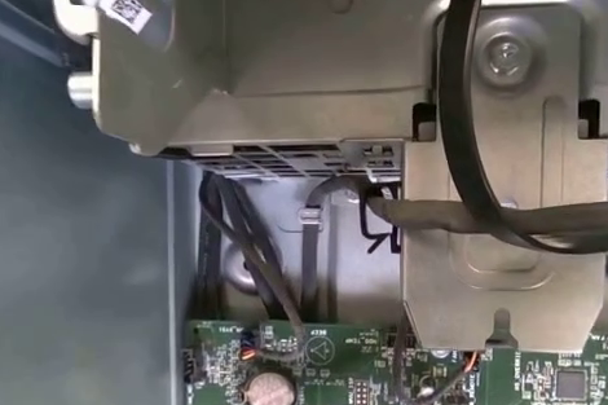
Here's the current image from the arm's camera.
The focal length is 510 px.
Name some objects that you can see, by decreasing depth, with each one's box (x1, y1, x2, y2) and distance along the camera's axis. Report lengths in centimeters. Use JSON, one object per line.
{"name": "black cable", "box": [188, 184, 223, 320], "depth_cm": 23.1}
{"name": "black cable", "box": [300, 176, 361, 322], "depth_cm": 22.8}
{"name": "black cable", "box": [198, 175, 305, 362], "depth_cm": 22.6}
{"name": "metal bracket", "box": [402, 5, 608, 352], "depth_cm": 12.6}
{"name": "silver metal screw", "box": [481, 32, 534, 87], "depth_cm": 12.2}

